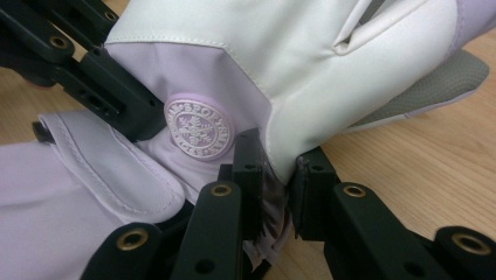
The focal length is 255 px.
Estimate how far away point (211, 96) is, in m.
0.082
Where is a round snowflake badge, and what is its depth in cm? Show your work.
Pixel: (198, 127)
Edges: (170, 129), (233, 129)
Apparent span = 233 - 170 = 63 px
True span: about 2.3 cm
Depth = focal length * true span / apparent span = 255 * 2.3 / 63 = 9.3 cm
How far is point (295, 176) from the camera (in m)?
0.085
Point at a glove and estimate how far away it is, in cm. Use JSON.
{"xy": [275, 157], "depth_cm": 8.5}
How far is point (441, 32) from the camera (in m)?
0.062
